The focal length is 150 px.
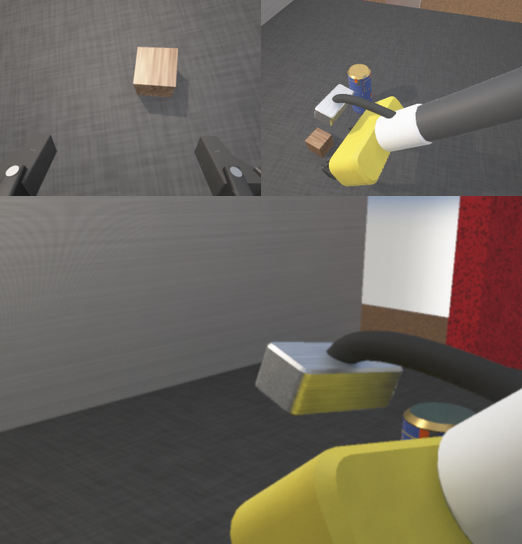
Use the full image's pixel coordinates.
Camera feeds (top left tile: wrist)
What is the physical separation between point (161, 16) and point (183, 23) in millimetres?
32

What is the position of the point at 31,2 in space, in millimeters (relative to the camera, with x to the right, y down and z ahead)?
(-165, -158, 253)

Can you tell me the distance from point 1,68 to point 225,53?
1.026 feet

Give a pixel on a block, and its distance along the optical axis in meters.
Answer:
(155, 71), 0.149 meters

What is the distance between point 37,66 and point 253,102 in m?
0.278

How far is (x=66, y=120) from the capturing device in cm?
19.3

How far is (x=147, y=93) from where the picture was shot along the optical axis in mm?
178

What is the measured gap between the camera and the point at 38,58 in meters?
0.223

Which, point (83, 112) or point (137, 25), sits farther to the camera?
point (137, 25)

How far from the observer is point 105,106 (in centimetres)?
19.0

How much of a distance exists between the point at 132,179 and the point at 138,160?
0.81 inches

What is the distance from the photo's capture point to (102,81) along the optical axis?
0.200 meters

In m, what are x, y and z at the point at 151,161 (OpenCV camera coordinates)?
(0.023, 0.070, 0.167)

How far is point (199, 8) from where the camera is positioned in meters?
0.206

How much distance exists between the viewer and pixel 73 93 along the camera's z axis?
20.1cm

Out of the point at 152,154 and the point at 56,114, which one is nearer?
the point at 152,154

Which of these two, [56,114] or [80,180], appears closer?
[80,180]

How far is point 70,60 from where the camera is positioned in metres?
0.214
